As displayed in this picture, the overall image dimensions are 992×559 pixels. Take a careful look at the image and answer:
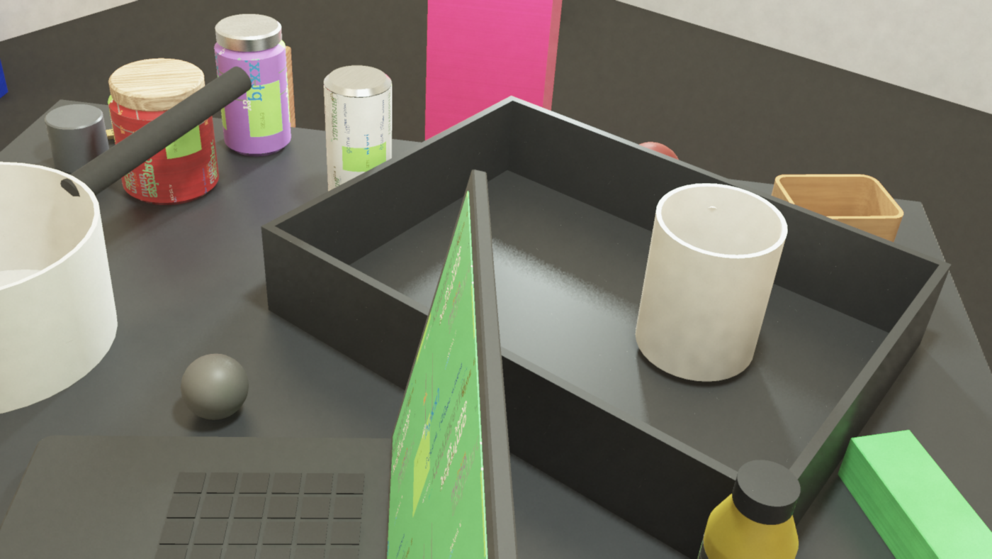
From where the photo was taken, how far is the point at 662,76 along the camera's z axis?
3.328 metres

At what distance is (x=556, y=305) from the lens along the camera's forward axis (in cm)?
78.3

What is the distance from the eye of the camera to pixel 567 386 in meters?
0.597

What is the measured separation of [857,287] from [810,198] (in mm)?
135

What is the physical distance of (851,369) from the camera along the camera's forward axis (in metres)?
0.741

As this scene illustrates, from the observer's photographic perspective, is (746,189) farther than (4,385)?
Yes

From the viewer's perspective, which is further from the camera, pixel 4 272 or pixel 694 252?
pixel 4 272

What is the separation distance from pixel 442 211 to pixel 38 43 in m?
2.842

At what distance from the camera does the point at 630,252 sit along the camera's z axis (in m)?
0.851

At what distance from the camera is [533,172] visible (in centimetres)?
93.4

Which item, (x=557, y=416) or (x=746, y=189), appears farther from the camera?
(x=746, y=189)

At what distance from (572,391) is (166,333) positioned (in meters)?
0.318

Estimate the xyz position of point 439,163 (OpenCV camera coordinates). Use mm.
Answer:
(-48, -99, 857)

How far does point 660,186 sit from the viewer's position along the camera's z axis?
85.3 cm

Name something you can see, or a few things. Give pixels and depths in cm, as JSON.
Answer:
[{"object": "can", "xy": [356, 121], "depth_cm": 78.5}]

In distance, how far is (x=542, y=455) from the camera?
25.05 inches

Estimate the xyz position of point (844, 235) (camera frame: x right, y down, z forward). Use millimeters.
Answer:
(266, -34, 767)

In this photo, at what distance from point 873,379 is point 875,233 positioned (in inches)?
9.29
